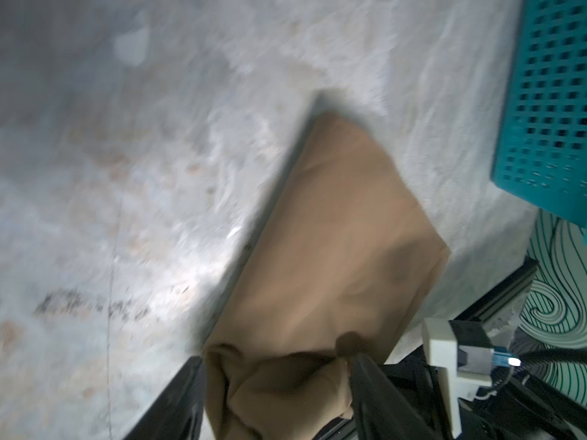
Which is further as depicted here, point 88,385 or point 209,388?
point 209,388

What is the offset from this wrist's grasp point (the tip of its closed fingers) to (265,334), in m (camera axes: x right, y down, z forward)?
(-0.018, 0.037, 0.107)

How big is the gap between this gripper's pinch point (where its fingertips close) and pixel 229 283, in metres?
0.10

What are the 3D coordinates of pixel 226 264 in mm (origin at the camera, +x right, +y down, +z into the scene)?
(-50, 31, 179)

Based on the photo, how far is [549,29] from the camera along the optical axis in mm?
242

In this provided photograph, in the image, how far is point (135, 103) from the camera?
125mm

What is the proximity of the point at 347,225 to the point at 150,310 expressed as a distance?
15.7 cm

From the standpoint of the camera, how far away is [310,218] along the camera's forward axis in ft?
0.62

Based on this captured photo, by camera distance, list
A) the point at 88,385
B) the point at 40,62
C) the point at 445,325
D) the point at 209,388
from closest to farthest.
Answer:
the point at 40,62 < the point at 88,385 < the point at 209,388 < the point at 445,325

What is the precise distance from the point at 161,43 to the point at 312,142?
0.10m

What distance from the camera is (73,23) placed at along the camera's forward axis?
0.10 metres

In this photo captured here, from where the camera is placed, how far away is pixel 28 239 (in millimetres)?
119

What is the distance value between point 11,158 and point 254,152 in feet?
0.40

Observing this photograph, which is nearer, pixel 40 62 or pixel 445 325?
pixel 40 62

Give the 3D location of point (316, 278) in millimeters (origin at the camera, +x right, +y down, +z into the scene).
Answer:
(18, 45, 204)

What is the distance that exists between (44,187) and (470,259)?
46.6 cm

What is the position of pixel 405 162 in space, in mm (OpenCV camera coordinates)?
(104, -51, 239)

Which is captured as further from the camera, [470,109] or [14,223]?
[470,109]

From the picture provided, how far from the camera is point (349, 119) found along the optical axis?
0.614 ft

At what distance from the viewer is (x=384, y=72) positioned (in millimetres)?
195

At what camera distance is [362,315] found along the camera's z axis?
262 mm

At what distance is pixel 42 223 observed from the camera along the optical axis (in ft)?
0.39

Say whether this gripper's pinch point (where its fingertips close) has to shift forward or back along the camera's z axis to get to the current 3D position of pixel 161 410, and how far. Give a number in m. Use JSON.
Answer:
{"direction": "back", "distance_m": 0.032}

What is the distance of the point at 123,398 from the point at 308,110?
0.24 m

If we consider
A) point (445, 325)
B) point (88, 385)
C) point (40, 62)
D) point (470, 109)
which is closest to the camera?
point (40, 62)

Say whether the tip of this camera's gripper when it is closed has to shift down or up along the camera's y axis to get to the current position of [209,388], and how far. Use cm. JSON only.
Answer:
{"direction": "down", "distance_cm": 7.3}
